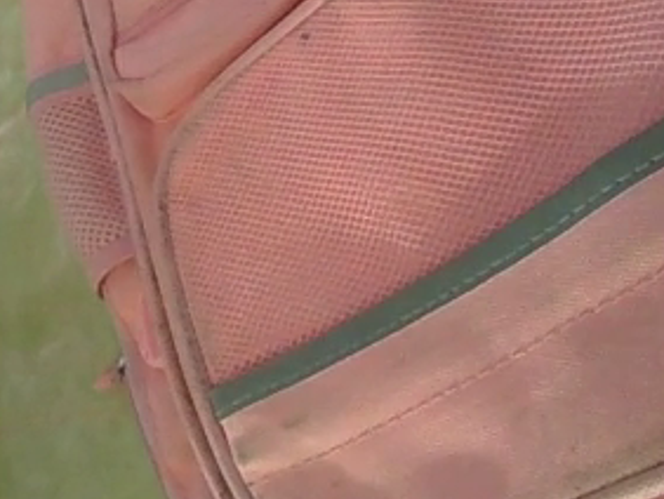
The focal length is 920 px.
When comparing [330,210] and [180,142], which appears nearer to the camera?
[330,210]

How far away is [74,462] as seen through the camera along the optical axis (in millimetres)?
376

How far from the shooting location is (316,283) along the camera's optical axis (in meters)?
0.23

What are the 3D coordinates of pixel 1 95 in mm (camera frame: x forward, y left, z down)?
(460, 172, -80)

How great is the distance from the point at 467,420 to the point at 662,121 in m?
0.07

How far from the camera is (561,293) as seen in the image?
18.0 centimetres

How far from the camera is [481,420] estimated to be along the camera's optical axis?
190 mm

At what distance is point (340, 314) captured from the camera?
22.5cm

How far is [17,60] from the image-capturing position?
1.504 ft

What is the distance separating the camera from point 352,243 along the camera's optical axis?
0.743 ft

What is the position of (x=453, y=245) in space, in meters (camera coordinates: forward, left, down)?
(0.205, -0.026, -0.001)

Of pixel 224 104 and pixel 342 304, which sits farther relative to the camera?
pixel 224 104

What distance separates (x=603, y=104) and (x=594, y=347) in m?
0.05

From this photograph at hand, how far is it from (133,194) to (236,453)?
0.11m

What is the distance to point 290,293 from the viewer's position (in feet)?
0.78

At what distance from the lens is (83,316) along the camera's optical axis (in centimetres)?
39.0

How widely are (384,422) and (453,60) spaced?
3.30 inches

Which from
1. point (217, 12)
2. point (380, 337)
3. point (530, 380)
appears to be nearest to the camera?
point (530, 380)

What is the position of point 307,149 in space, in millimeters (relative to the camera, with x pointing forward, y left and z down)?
(241, 7, -27)

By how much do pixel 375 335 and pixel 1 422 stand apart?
25.7 centimetres

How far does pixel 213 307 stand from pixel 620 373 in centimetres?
12.0

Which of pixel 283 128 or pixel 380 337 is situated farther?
pixel 283 128

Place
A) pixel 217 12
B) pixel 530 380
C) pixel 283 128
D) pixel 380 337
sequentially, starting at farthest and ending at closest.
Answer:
1. pixel 217 12
2. pixel 283 128
3. pixel 380 337
4. pixel 530 380
